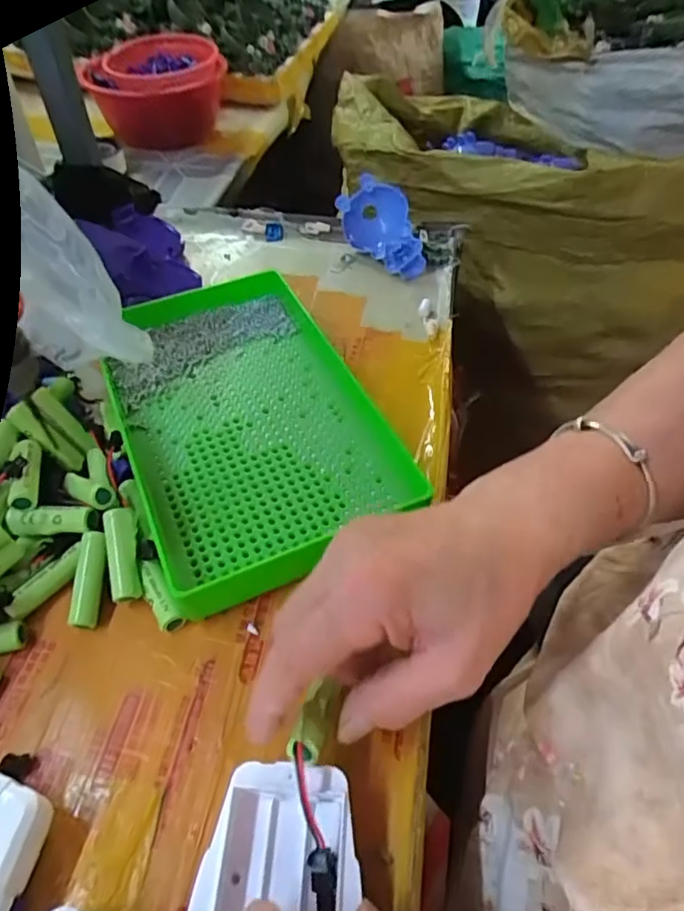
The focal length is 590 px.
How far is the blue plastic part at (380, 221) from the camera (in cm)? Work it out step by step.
Edges: (368, 174), (403, 279)
Physical size ≈ 9.9 cm
Size in the image = √((403 - 368)² + (279 - 174)²) = 111 px
Depth = focal length × physical size / size in the image = 590 × 9.9 / 111 = 52.6 cm
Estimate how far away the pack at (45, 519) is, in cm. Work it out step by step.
Edges: (5, 521), (95, 521)
Physical size ≈ 5.0 cm
Size in the image = 95 - 5 = 90 px
Depth = focal length × physical size / size in the image = 590 × 5.0 / 90 = 32.8 cm
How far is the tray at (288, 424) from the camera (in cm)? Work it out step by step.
Edges: (183, 293), (303, 578)
Physical size ≈ 20.4 cm
Size in the image = √((303 - 183)² + (578 - 293)²) = 309 px
Depth = focal length × physical size / size in the image = 590 × 20.4 / 309 = 39.0 cm
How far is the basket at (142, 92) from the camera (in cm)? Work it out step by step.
Edges: (76, 70), (227, 70)
Physical size ≈ 18.9 cm
Size in the image = 227 - 76 = 151 px
Depth = focal length × physical size / size in the image = 590 × 18.9 / 151 = 73.8 cm
